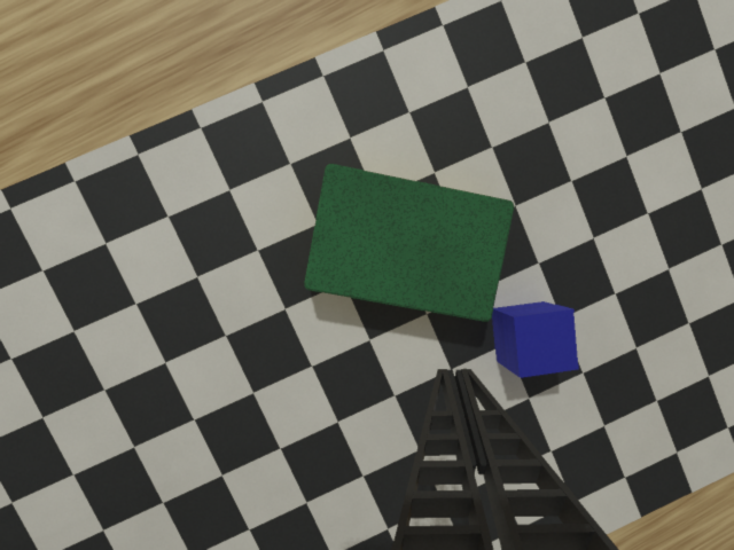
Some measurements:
Question: Which is farther away in this picture, the point at <726, 477> or the sponge located at <407, 243>? Answer in a sentence.
Answer: The point at <726, 477> is more distant.

Question: what depth is the cube located at <535, 338> at
I need it in inches. Tell me briefly.
Answer: Roughly 8.0 inches.

Question: Of the point at <720, 212> and the point at <344, 257>, which lies nearer to the camera? Tell me briefly.
Answer: the point at <344, 257>

Question: From this vantage point, how far off is the point at <314, 297>? I need it in inches. Answer in a sentence.
Answer: The point at <314, 297> sits about 8.8 inches away.

Question: Check which of the point at <458, 238> and the point at <632, 157> is farther from the camera. Answer in a sentence.
Answer: It's the point at <632, 157>.

Question: What is the distance between the camera and the point at <122, 52>? I need it in inches. Answer in a sentence.
Answer: I'd say 8.3 inches.

Question: If you stretched a string from the point at <632, 157> straight to the sponge located at <407, 243>, how long would it be? I need it in inches. Tell me briefly.
Answer: Close to 5.4 inches.

